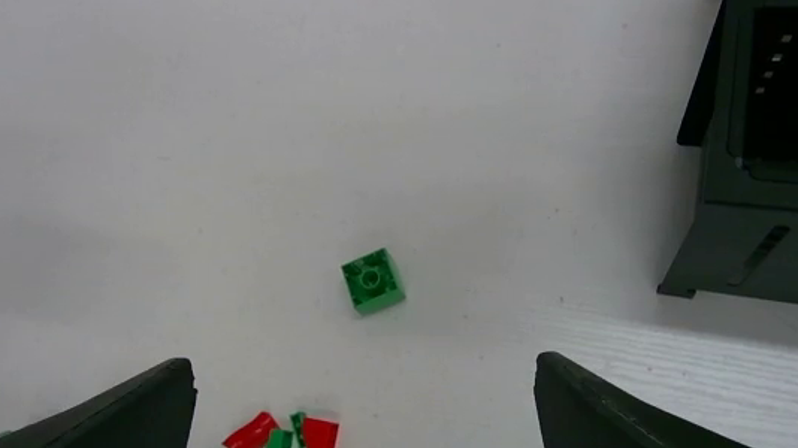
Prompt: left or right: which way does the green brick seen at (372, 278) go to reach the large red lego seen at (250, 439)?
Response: left

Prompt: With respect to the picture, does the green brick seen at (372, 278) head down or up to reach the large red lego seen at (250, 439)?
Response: down

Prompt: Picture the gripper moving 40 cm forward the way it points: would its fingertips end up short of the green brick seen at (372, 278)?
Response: no

